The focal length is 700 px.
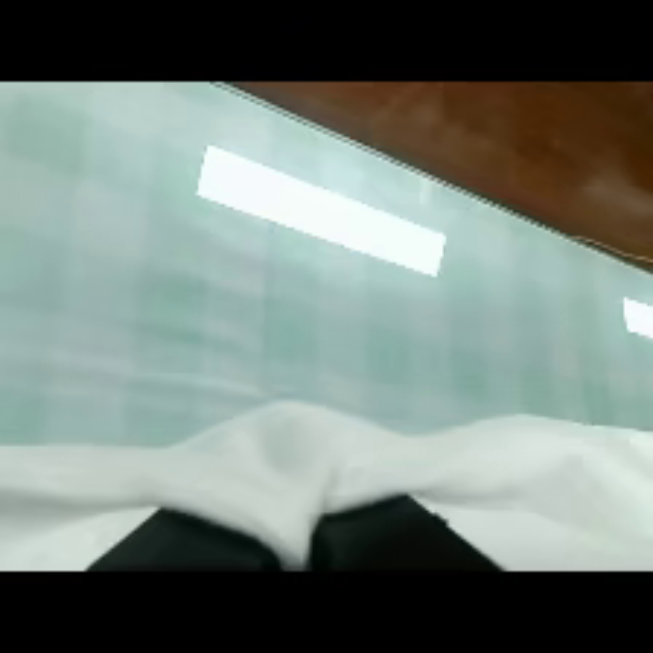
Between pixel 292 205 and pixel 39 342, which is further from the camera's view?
pixel 292 205

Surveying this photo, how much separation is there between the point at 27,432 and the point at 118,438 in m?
0.042

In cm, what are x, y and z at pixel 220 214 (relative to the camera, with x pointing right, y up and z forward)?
(-5.1, 7.4, 42.1)

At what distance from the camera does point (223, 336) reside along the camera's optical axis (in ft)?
1.300

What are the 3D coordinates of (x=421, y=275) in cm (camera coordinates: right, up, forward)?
(8.5, 4.6, 51.2)

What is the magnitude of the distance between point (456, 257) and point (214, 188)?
0.687ft

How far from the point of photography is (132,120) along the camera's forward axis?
0.400m

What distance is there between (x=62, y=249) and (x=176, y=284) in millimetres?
63

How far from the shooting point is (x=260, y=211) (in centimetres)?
43.8

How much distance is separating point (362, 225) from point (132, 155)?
0.168m

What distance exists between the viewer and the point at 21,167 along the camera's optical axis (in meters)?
0.354

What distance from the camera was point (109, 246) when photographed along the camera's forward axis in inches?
14.57

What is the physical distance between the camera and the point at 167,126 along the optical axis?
413mm

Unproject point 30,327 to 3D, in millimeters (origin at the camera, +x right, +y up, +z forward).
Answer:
(-129, 5, 331)

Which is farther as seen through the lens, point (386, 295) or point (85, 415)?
point (386, 295)

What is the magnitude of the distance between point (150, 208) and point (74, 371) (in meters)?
0.108

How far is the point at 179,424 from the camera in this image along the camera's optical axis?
1.188ft

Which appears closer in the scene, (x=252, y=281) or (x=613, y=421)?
(x=252, y=281)

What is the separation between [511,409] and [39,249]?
0.347 m

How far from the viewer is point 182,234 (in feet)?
1.312

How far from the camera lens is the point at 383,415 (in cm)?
44.6
